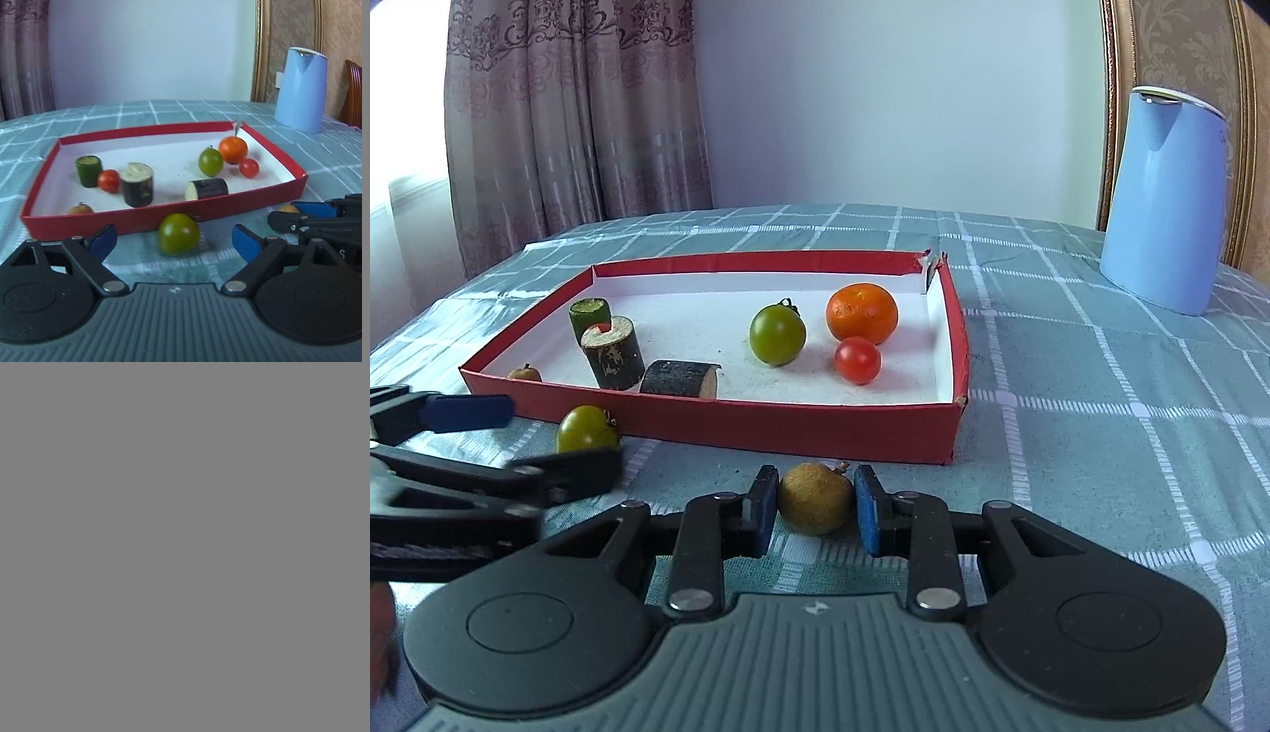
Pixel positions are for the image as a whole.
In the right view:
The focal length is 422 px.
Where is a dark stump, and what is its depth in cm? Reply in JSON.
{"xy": [612, 351], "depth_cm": 22.5}
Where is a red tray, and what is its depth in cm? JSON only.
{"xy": [719, 420], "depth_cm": 18.2}
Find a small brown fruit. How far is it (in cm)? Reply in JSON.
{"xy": [814, 497], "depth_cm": 12.7}
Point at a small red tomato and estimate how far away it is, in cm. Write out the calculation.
Pixel: (858, 359)
Endpoints: (836, 348), (879, 373)
Size in the image = √((879 − 836)² + (373 − 348)²) = 50 px
Physical size ≈ 2.7 cm
Distance from the camera = focal length × physical size / size in the image = 422 × 2.7 / 50 = 22.8 cm
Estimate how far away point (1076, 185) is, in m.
0.81
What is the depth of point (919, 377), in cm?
23.7
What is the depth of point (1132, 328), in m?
0.28
